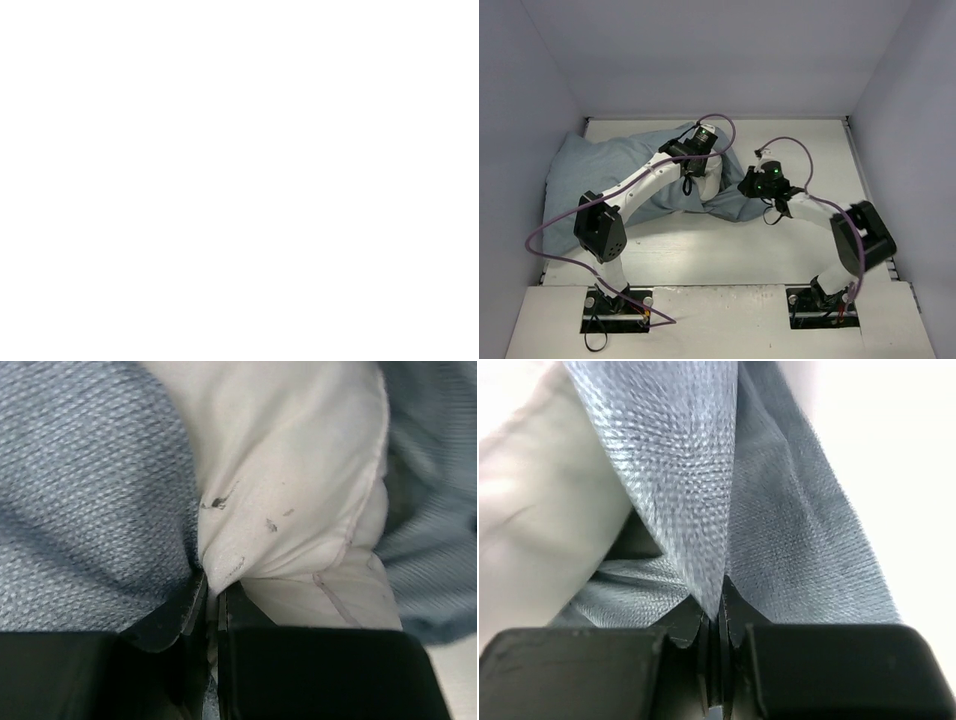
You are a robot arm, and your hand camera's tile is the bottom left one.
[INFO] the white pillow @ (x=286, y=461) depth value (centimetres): 11.6
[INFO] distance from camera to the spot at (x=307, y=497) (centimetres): 12.0
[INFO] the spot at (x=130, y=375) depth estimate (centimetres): 9.6
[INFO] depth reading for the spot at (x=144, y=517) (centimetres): 10.8
